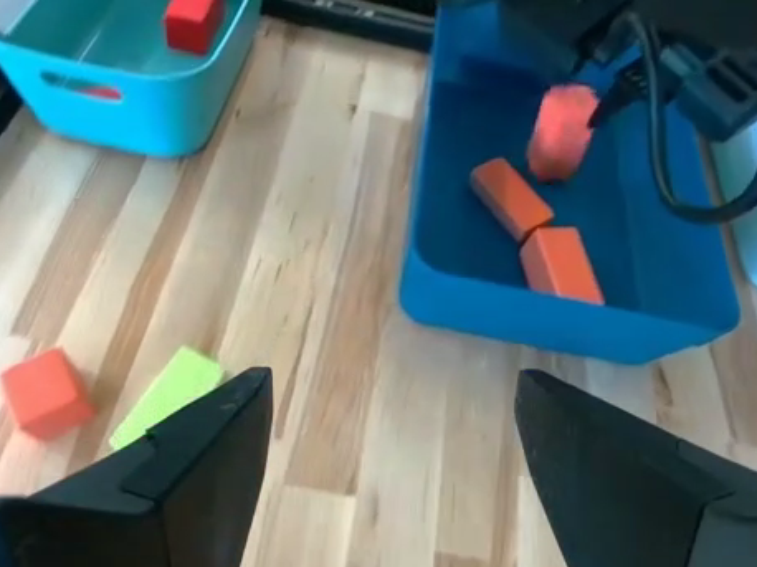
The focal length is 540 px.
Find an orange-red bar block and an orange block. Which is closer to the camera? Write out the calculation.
Orange-red bar block: at (504, 190), depth ≈ 37.3 cm
Orange block: at (48, 404), depth ≈ 25.0 cm
Comparison: 25.0 < 37.3
Closer to the camera: orange block
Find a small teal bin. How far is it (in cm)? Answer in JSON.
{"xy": [129, 96], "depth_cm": 30.8}
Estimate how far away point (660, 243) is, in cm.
36.1
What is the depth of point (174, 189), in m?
0.35
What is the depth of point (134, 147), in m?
0.35
